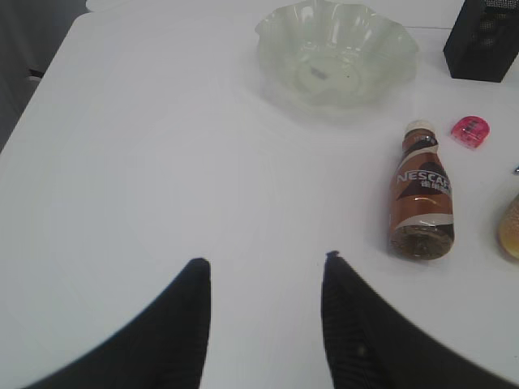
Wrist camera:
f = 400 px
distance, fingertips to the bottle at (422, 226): 0.272 m
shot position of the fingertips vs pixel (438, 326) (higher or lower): higher
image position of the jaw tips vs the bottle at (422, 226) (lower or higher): lower
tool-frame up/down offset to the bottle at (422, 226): 0.091 m down
